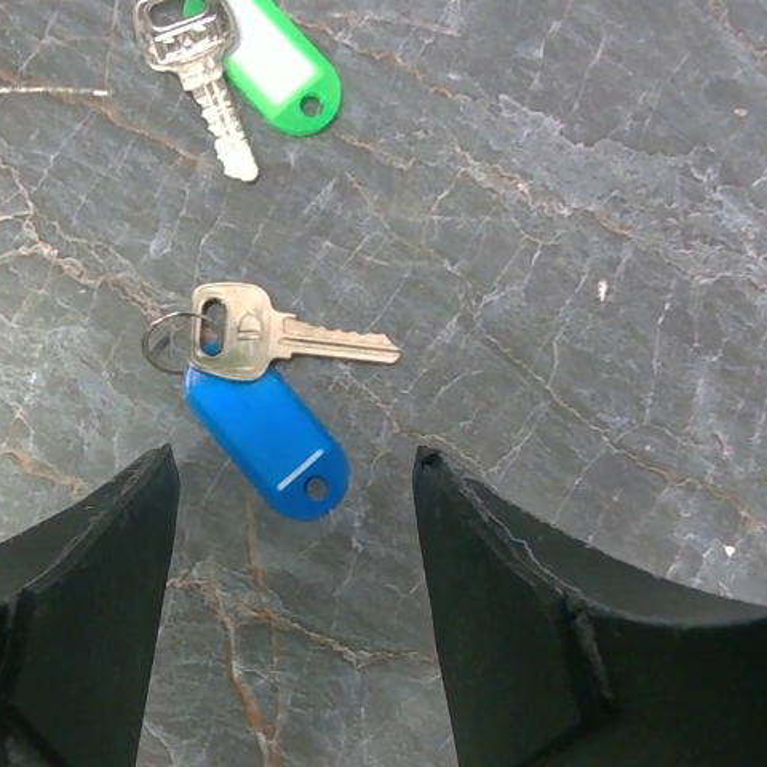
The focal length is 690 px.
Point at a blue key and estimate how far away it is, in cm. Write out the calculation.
Location: (256, 416)
Edges: (225, 379), (331, 507)
Size in the image = sqrt((331 - 225)^2 + (507 - 379)^2) = 166 px
Physical size: about 4.0 cm
Depth = focal length * physical size / size in the image = 690 * 4.0 / 166 = 16.6 cm
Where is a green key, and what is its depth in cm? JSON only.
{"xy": [278, 71], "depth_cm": 17.6}
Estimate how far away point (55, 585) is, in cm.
7.8
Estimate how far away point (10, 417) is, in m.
0.159
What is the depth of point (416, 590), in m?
0.172
